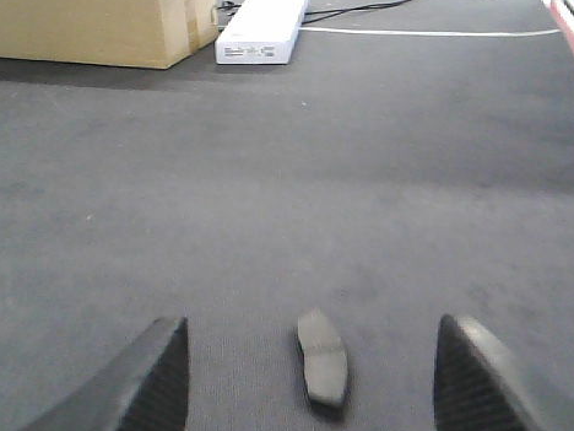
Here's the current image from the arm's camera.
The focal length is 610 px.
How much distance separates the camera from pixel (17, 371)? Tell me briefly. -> I'd estimate 19 inches.
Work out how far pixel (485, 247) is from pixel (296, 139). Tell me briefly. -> I get 14 inches.
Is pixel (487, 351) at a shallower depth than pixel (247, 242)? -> Yes.
